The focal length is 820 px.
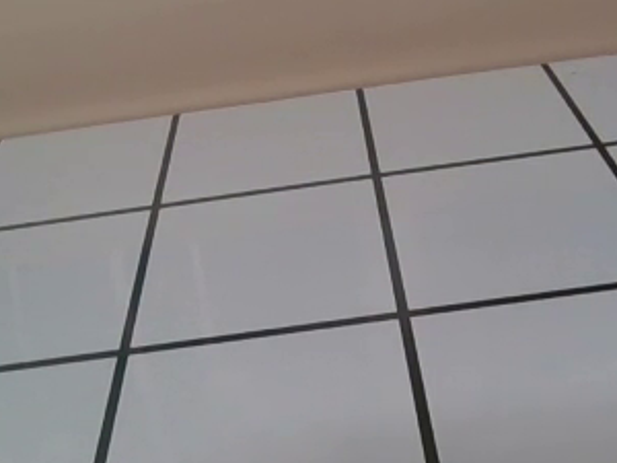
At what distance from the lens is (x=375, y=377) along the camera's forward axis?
0.257 m

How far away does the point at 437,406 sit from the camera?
243 millimetres

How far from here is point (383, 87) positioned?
44.7 cm

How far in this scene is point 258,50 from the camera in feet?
1.582

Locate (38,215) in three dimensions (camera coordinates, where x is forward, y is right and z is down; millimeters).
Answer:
(382, -124, -7)

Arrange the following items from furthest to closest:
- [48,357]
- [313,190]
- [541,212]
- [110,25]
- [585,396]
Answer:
1. [110,25]
2. [313,190]
3. [541,212]
4. [48,357]
5. [585,396]

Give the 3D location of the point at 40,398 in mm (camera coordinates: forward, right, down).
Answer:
(273, -91, 56)

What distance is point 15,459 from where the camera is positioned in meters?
0.250

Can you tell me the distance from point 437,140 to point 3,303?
0.204 m

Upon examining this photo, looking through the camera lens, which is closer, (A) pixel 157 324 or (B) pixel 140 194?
(A) pixel 157 324

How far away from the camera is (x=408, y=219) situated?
334mm

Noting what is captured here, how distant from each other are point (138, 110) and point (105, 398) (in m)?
0.264

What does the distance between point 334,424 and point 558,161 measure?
175 mm

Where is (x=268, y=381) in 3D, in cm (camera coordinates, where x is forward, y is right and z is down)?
(26.4, -1.3, 4.9)

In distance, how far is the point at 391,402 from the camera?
0.247 meters

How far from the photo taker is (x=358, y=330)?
0.279 meters

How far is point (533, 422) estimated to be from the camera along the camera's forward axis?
231 millimetres

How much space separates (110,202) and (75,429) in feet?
0.479

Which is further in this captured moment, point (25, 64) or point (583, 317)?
point (25, 64)

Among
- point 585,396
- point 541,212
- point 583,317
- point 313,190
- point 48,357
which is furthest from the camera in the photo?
point 313,190

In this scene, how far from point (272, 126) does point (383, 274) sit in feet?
0.479

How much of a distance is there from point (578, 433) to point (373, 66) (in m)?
0.306
